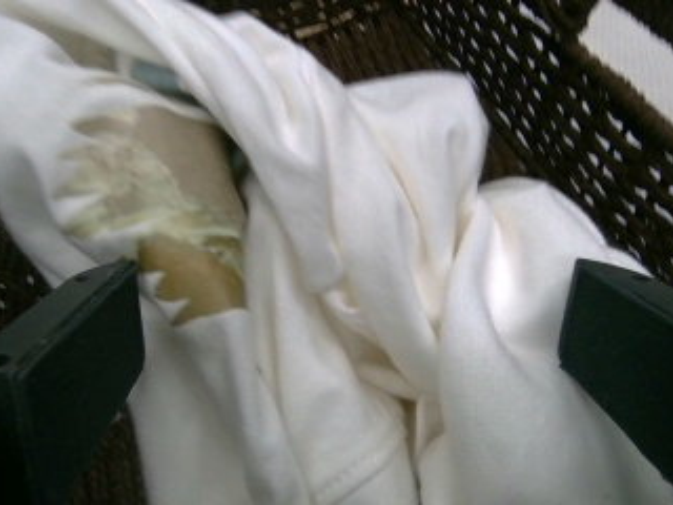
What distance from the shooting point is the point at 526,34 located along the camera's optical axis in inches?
8.56

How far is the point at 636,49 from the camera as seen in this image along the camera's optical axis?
27.9 centimetres

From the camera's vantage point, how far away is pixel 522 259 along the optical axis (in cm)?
12.6

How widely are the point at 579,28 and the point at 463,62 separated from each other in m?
0.083

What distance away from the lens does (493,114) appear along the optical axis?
0.843ft

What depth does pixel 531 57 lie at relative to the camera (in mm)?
221

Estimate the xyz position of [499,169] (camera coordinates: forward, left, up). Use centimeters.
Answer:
(24.5, -8.4, 4.3)

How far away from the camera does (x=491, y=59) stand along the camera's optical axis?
0.811ft

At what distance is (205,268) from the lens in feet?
0.304

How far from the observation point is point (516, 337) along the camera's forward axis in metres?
0.117

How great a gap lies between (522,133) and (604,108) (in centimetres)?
5.5

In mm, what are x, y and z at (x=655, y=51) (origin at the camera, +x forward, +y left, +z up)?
(277, -183, 116)
